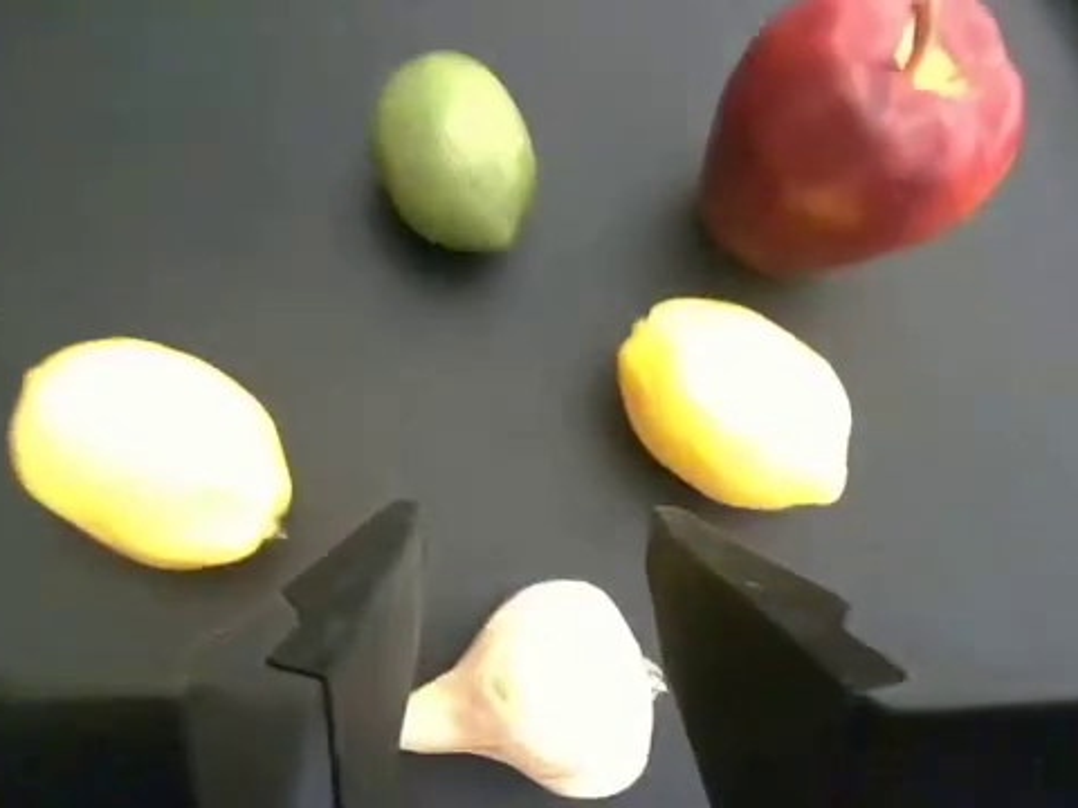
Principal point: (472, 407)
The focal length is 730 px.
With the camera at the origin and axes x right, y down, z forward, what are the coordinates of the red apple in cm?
(9.6, -7.0, 18.2)
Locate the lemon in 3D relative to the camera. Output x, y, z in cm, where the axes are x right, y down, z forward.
(6.7, -0.1, 18.5)
